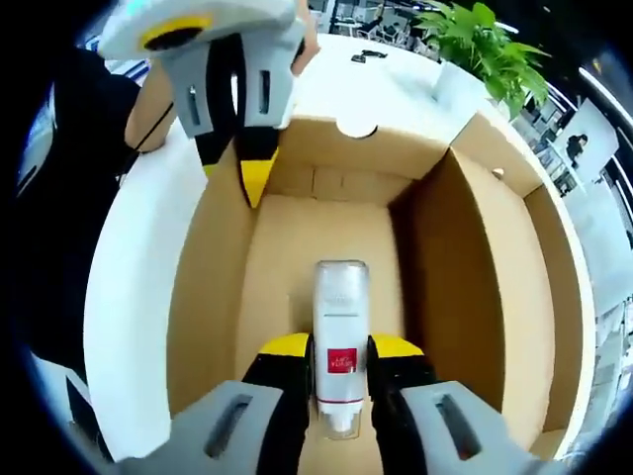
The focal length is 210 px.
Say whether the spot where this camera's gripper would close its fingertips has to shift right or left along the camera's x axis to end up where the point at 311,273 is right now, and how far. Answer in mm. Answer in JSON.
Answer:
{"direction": "left", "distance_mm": 28}

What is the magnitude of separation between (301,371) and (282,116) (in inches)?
4.93

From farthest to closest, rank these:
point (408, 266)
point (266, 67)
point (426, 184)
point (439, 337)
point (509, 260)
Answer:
point (408, 266) > point (426, 184) > point (439, 337) > point (509, 260) > point (266, 67)

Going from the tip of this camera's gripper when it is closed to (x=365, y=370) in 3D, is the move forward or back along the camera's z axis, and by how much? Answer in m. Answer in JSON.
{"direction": "back", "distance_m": 0.031}

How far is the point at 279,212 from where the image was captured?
19.1cm

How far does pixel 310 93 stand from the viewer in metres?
0.315

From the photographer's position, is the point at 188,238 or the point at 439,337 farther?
the point at 439,337

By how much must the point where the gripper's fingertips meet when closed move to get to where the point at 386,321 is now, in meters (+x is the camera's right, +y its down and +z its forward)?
(0.034, 0.011, 0.032)

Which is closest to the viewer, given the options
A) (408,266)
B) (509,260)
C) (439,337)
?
(509,260)

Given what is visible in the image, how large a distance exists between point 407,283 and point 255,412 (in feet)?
0.534

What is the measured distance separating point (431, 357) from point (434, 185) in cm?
13.9

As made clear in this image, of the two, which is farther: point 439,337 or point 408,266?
point 408,266

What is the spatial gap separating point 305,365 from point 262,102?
0.438 feet

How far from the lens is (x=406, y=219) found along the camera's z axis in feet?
0.641

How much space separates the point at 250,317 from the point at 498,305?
0.558ft

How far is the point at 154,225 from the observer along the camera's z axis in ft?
0.544

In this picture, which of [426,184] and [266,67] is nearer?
[266,67]

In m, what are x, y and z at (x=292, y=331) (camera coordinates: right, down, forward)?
(-0.030, 0.068, 0.147)

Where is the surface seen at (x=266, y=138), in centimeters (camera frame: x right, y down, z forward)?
(-3.8, -6.1, 10.8)

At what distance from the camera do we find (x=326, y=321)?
3.97 inches

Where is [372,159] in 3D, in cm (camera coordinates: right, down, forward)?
(3.1, -6.3, 15.1)

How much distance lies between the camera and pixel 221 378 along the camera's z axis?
0.333 feet

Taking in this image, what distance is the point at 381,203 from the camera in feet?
0.671

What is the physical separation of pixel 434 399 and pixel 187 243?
0.112 metres

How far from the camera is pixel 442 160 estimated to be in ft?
0.464

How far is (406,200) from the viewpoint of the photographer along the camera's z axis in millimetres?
196

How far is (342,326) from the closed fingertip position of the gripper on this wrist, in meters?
0.030
